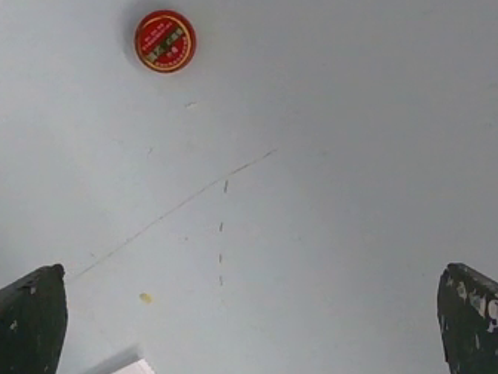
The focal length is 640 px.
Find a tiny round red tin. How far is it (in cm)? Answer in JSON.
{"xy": [165, 40], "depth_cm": 26.9}
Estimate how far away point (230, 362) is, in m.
0.314
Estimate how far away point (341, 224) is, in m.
0.291
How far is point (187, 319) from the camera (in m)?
0.309
